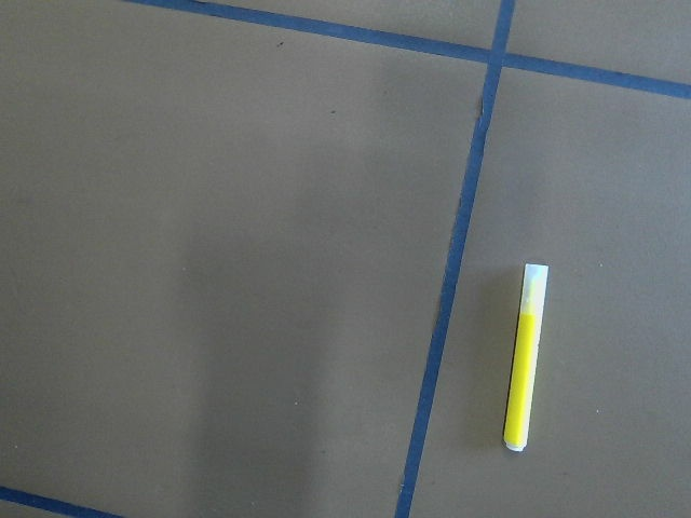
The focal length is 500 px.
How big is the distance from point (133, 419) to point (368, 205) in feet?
0.790

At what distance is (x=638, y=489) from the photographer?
0.355 m

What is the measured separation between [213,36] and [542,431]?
14.98 inches

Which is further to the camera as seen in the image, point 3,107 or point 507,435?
point 3,107

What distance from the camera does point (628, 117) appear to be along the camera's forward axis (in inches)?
14.07

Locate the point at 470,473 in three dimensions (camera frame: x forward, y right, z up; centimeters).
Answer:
(36.3, 9.0, -15.7)

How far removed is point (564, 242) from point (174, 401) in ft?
1.022

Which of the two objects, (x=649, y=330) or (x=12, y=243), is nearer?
(x=649, y=330)

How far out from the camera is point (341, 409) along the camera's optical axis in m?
0.369

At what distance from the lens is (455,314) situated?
1.196 feet

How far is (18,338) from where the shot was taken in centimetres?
38.5

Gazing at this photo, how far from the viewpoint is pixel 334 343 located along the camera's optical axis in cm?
37.0

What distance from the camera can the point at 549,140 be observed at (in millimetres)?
361

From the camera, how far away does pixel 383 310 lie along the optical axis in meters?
0.368

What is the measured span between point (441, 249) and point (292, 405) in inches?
6.28

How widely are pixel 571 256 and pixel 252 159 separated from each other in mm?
245

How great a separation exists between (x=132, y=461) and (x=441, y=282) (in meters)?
0.270

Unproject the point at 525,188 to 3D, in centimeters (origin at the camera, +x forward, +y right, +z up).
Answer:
(36.2, 12.9, 5.0)

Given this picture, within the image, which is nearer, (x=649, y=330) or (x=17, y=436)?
(x=649, y=330)

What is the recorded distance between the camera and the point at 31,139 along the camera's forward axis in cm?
38.6

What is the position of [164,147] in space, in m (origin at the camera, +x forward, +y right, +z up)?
(0.379, -0.138, 0.084)
